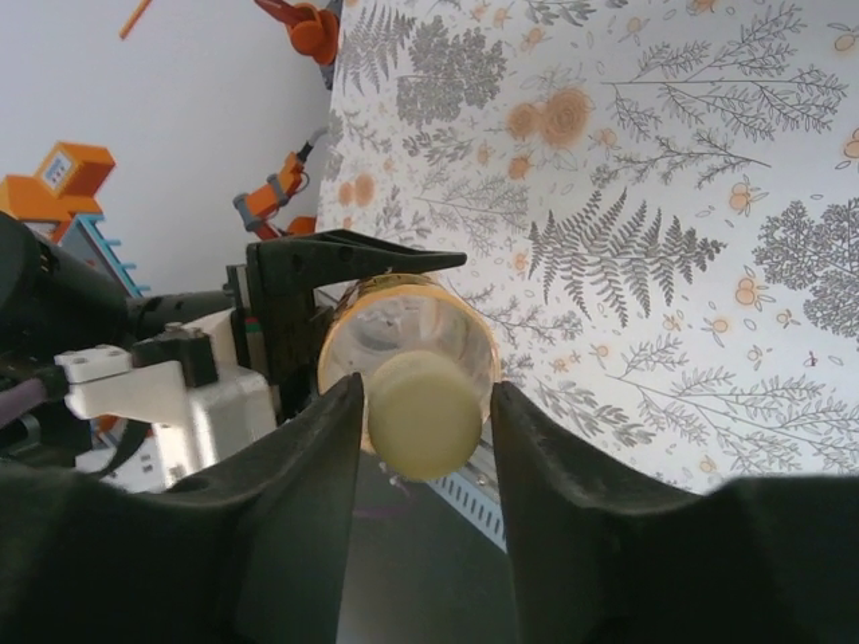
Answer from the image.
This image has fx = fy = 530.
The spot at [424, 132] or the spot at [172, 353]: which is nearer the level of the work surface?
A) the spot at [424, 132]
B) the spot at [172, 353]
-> A) the spot at [424, 132]
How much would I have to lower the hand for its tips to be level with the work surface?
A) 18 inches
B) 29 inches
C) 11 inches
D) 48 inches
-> C) 11 inches
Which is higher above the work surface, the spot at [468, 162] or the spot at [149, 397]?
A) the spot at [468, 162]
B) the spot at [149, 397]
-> B) the spot at [149, 397]
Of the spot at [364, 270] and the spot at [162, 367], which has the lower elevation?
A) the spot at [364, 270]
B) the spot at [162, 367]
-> A) the spot at [364, 270]
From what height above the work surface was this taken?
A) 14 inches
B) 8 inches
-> A) 14 inches
